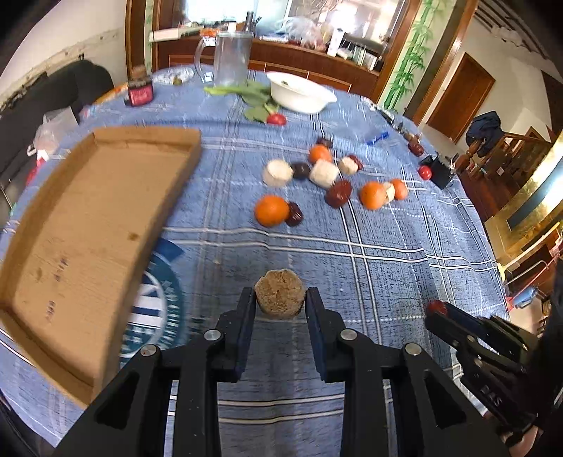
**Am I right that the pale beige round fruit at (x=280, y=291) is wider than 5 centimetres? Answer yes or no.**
no

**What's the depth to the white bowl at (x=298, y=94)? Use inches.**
13.1 inches

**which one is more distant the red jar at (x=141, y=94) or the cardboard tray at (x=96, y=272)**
the red jar

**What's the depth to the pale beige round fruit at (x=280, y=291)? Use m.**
0.112 metres

